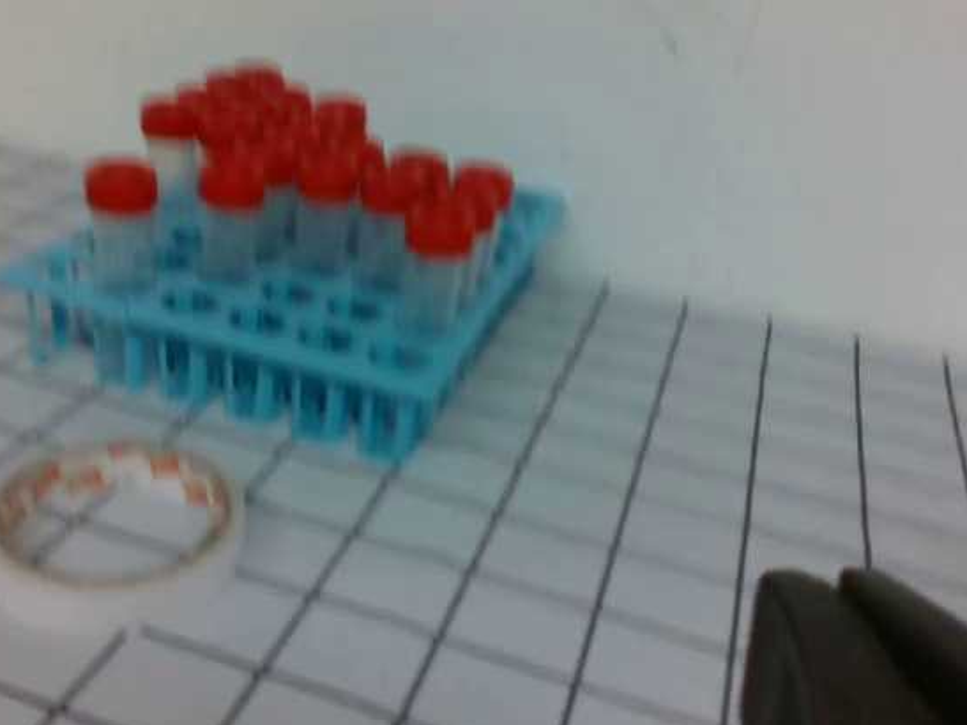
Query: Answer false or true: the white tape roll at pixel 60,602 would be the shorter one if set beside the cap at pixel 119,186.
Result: false
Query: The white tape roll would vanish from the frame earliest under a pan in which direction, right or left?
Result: right
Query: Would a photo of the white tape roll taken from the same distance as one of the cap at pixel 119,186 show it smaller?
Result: no
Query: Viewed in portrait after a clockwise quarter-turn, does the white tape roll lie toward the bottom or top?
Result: top
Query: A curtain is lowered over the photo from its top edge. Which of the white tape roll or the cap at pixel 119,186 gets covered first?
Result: the cap
